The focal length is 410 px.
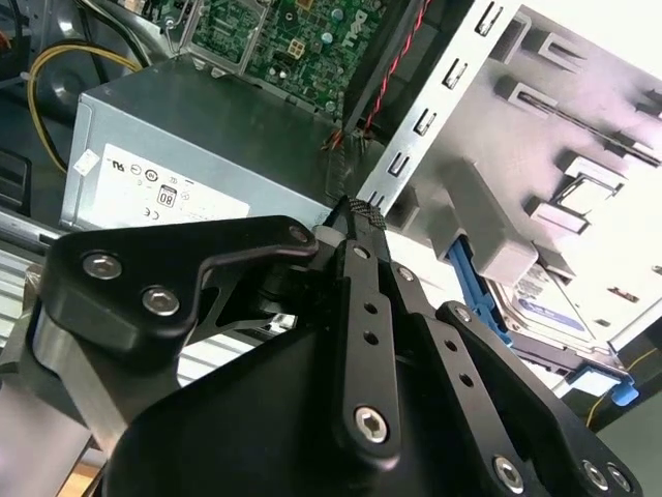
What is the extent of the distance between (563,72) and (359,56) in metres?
0.160

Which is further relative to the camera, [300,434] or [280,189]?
[280,189]

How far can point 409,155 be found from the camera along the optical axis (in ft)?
0.608

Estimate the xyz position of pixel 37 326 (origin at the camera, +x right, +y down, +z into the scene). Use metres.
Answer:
(-0.054, 0.015, 0.075)

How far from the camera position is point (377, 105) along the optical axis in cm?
18.4

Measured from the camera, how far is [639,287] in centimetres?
43.2

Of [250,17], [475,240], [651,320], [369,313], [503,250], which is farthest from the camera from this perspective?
[651,320]

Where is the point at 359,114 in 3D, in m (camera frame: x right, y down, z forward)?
(0.014, -0.061, 0.189)

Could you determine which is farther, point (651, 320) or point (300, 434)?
point (651, 320)

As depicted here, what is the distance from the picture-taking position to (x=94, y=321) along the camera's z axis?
6.6cm

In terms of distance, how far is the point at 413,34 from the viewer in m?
0.164

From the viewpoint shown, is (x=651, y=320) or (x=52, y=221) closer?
(x=52, y=221)

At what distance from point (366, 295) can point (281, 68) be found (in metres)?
0.263

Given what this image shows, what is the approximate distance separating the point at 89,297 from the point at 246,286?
4.3 cm

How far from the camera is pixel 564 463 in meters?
0.079

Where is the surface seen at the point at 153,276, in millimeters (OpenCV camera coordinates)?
(-32, 6, 75)

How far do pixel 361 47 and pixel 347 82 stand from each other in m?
0.027

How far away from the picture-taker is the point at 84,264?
71 mm

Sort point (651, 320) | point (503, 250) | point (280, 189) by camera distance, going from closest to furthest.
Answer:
point (280, 189), point (503, 250), point (651, 320)

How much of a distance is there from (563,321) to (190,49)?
33.3 centimetres

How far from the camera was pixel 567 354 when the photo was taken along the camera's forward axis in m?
0.272

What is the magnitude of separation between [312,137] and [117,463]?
0.260 metres

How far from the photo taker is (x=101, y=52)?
29.2 centimetres
